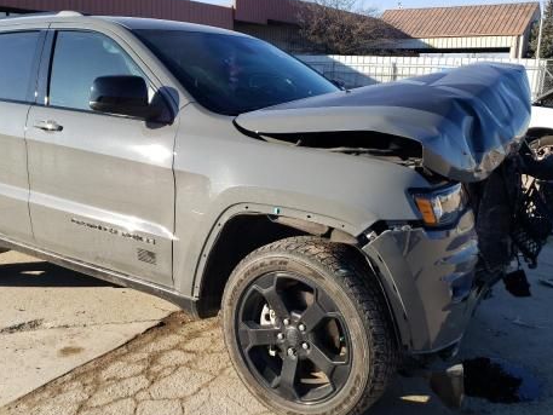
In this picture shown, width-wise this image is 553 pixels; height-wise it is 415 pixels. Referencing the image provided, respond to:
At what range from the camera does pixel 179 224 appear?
3158 mm

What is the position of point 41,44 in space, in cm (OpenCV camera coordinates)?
(-149, -104, 393)

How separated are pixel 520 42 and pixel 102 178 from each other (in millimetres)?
36109

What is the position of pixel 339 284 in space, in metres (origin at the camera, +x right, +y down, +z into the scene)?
(0.27, 0.33, 2.68)

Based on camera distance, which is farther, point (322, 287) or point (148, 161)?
point (148, 161)

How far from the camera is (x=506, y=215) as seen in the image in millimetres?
3609

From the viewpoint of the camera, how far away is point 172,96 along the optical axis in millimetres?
3251

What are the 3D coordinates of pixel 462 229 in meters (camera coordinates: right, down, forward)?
(0.80, 0.09, 2.73)

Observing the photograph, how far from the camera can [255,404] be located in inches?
123

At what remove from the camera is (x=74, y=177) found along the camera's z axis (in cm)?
356

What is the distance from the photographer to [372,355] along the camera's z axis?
266 cm

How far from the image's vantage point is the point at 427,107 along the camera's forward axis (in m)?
2.75

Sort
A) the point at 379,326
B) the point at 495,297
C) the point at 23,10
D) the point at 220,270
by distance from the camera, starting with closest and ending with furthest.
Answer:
the point at 379,326 < the point at 220,270 < the point at 495,297 < the point at 23,10

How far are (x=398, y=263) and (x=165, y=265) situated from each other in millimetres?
1283

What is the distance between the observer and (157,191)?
3215mm

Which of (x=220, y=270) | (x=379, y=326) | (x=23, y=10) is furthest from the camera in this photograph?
(x=23, y=10)

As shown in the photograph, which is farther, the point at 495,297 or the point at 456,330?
the point at 495,297

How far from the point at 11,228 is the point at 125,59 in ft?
4.65

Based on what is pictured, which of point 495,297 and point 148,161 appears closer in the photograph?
point 148,161

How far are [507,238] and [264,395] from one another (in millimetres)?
1663

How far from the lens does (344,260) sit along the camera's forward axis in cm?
274

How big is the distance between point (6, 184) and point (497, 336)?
3262mm

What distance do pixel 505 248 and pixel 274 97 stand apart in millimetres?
1558
